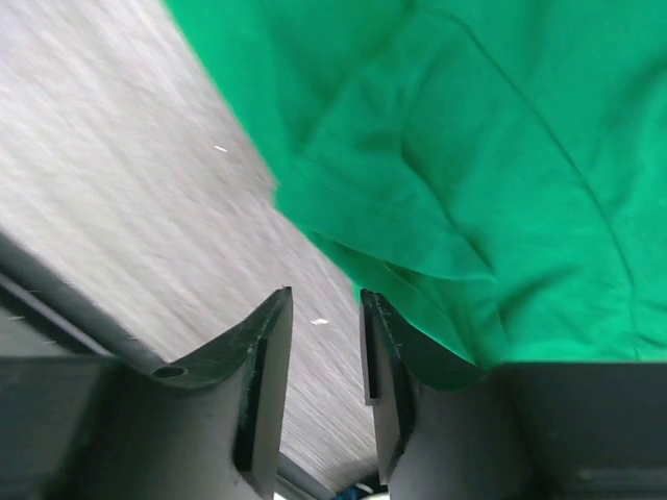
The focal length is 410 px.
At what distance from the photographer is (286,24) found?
12.8cm

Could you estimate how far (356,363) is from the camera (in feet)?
0.84

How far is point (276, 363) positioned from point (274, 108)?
3.47 inches

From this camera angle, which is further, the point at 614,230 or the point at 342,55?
the point at 614,230

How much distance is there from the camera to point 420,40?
0.435 ft

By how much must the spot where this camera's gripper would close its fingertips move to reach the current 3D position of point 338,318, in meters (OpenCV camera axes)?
(0.005, 0.020, 0.080)

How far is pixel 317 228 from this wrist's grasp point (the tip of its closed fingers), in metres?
0.03

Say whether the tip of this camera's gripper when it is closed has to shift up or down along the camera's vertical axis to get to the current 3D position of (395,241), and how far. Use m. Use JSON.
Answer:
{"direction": "up", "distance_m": 0.021}

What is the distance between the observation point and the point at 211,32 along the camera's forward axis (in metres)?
0.13

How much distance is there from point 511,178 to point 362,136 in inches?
2.59

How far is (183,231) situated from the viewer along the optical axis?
7.33 inches

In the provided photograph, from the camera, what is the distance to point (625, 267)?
0.592 ft

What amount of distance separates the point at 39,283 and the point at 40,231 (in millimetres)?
36

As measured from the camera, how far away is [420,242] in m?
0.17

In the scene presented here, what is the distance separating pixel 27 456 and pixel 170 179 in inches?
6.05

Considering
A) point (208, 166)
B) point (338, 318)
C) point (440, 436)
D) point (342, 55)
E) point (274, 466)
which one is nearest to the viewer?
point (440, 436)

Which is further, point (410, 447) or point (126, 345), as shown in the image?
point (126, 345)

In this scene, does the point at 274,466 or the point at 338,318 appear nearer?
the point at 274,466

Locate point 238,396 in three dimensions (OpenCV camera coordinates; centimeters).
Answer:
(-1.6, 2.5, 6.9)

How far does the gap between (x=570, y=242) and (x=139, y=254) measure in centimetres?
19.8

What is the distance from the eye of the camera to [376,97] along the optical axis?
14.0 centimetres

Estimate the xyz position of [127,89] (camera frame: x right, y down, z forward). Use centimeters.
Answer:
(-7.5, -5.8, 14.6)

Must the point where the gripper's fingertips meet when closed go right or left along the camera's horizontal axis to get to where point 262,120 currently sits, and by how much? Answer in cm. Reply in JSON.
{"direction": "left", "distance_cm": 2.4}

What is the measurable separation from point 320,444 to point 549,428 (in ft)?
1.05

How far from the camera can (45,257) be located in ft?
0.62

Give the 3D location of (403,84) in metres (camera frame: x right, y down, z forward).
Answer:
(0.024, -0.057, 0.140)

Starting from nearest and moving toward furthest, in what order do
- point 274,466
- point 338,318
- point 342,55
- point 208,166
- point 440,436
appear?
point 440,436
point 274,466
point 342,55
point 208,166
point 338,318
